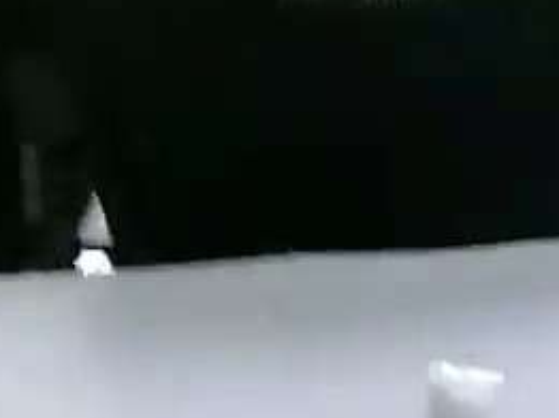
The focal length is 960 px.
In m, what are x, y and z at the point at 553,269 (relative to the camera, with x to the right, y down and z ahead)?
(0.143, 0.031, 0.491)

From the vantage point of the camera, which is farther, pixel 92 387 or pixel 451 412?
pixel 92 387

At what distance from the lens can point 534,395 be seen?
1.348 ft

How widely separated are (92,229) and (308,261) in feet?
0.881

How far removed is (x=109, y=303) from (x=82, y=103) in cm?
16.5

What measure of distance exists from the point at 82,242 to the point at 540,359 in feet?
1.325

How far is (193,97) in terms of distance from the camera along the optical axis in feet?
1.882

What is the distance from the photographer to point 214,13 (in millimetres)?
526

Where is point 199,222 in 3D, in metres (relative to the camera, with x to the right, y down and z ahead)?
(-0.051, 0.009, 0.645)

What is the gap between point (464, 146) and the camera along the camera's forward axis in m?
0.616

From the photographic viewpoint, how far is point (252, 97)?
1.889ft

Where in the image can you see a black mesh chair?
(365,47)

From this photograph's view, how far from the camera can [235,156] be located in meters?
0.610

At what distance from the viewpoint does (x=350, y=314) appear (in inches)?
18.42

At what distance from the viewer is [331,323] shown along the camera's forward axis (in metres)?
0.464

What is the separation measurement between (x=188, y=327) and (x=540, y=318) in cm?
17.0
